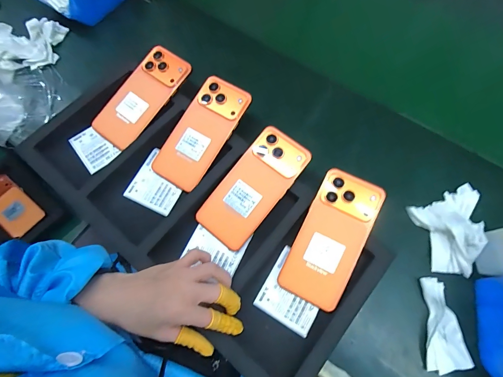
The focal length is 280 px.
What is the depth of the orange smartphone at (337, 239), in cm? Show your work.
Edges: (359, 178), (303, 299)
True size across the line of sight ≈ 16.6 cm
Apparent size = √((359 - 303)² + (299 - 178)²) = 133 px
Distance = focal length · true size / apparent size = 280 · 16.6 / 133 = 34.9 cm
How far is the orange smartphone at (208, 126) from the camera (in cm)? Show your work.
Edges: (233, 85), (169, 182)
True size across the line of sight ≈ 16.6 cm
Apparent size = √((233 - 169)² + (182 - 85)²) = 116 px
Distance = focal length · true size / apparent size = 280 · 16.6 / 116 = 40.1 cm
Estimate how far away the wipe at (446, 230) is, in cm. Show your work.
Edges: (436, 201), (468, 278)
True size across the line of sight ≈ 11.0 cm
Apparent size = √((468 - 436)² + (278 - 201)²) = 83 px
Distance = focal length · true size / apparent size = 280 · 11.0 / 83 = 37.1 cm
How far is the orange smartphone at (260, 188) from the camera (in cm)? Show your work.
Edges: (293, 139), (214, 236)
True size across the line of sight ≈ 16.5 cm
Apparent size = √((293 - 214)² + (236 - 139)²) = 125 px
Distance = focal length · true size / apparent size = 280 · 16.5 / 125 = 37.0 cm
